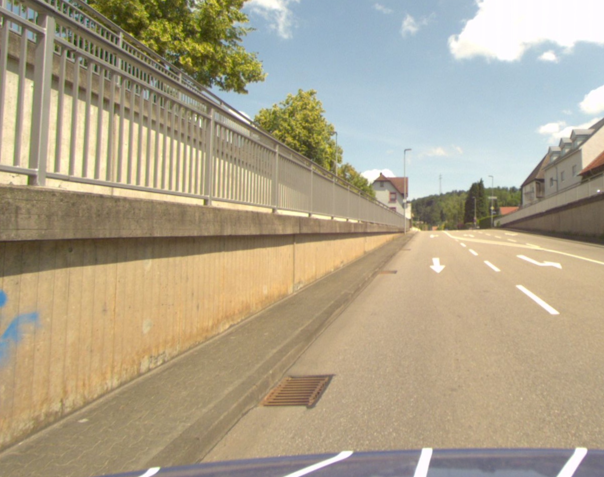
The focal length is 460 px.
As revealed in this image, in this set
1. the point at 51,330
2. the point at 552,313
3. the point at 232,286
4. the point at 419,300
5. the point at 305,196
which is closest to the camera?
the point at 51,330

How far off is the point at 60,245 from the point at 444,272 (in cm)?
1194

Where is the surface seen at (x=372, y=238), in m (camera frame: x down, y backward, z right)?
(0.00, -20.41, 3.28)

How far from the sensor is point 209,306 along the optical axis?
6.01 m

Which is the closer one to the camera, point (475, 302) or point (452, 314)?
point (452, 314)

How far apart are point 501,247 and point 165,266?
21.6m

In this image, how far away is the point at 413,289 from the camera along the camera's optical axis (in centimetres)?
1062

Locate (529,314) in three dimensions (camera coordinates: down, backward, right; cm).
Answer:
(136, -727, 396)

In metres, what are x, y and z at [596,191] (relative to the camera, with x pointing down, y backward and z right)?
(-2.77, -23.50, 17.40)

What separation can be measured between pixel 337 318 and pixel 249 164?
2.82 metres

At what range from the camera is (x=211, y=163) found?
6.33m

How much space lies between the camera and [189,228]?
5.30 m

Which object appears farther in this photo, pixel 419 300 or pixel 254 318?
pixel 419 300

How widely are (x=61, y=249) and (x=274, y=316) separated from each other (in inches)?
175

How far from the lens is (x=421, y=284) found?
447 inches

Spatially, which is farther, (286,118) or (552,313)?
(286,118)

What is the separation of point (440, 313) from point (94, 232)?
5.81 meters

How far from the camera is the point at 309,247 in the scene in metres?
10.3

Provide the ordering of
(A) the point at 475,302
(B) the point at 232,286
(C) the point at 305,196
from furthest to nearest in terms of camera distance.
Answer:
(C) the point at 305,196 > (A) the point at 475,302 > (B) the point at 232,286

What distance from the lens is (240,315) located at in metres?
6.86

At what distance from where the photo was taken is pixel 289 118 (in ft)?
94.6

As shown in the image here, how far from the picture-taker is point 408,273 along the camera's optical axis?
542 inches

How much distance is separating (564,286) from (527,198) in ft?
204
